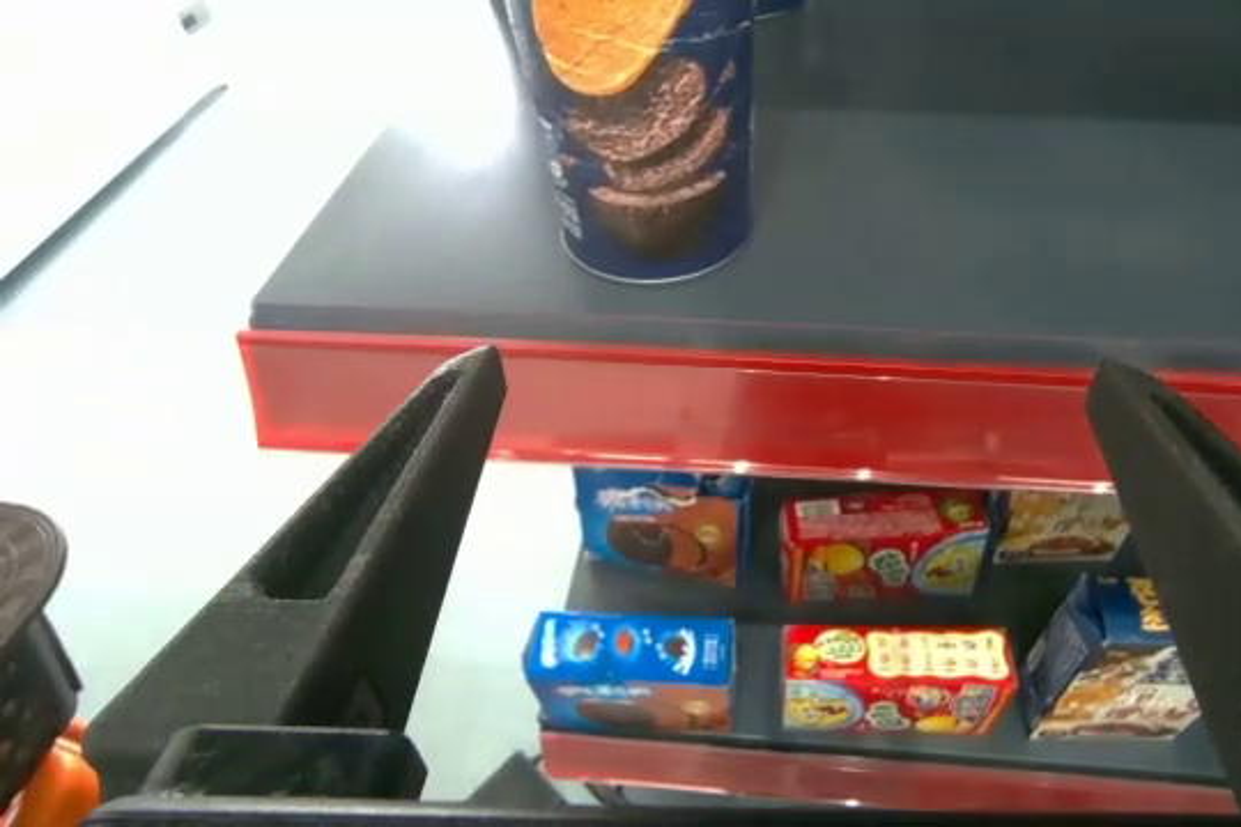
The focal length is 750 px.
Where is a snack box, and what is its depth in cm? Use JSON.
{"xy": [885, 678], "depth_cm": 47.4}
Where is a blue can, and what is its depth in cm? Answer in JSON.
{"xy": [635, 65], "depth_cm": 19.5}
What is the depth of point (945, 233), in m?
0.26
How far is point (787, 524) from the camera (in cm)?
55.0
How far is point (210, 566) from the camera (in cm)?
129.1
